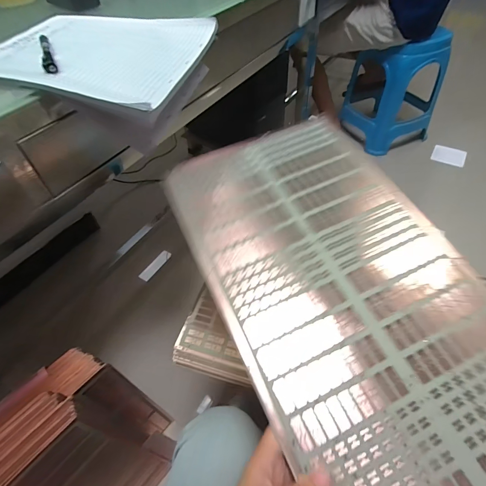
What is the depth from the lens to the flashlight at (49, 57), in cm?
38.4
